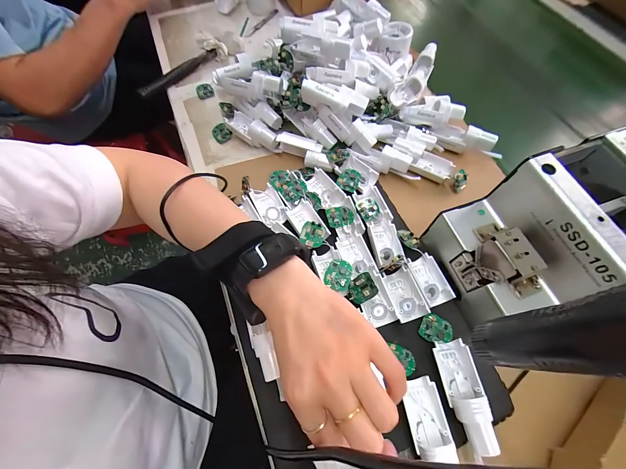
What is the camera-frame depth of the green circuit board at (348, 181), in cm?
36.8
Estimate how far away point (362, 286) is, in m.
0.294
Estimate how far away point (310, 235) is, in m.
0.324
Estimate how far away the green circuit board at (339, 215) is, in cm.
34.2
